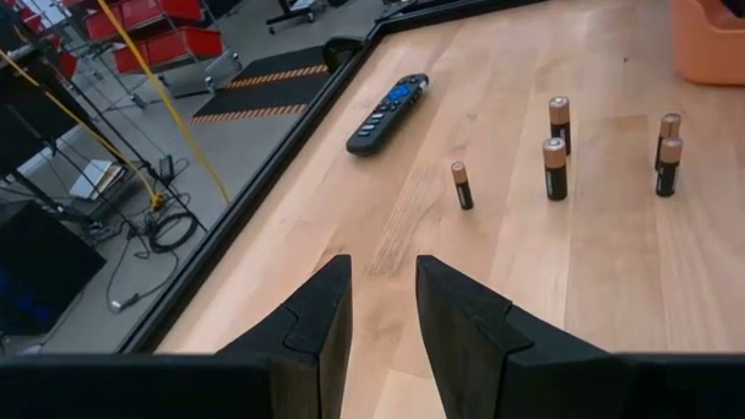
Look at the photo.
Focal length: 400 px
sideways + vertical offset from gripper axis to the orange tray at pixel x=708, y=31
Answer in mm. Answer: right 243 / up 75
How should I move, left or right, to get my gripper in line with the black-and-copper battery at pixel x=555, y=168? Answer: right
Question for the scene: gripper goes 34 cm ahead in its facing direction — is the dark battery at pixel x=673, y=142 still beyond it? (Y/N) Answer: N
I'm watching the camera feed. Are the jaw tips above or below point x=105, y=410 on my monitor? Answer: above
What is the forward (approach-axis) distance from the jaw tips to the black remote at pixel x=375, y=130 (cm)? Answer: 32.0
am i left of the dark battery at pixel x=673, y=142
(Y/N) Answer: Y
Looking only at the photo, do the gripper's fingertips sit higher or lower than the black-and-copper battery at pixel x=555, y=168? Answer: lower
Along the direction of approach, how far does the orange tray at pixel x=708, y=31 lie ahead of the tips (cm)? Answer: 21.3
